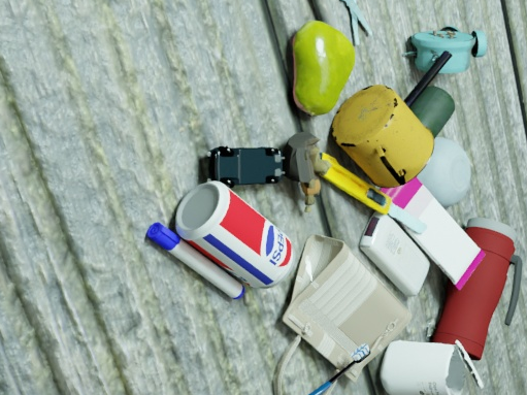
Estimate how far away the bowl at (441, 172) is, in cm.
137.4
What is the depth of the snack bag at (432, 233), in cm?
132.1
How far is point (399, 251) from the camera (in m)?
1.280
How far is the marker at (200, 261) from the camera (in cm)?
101.5
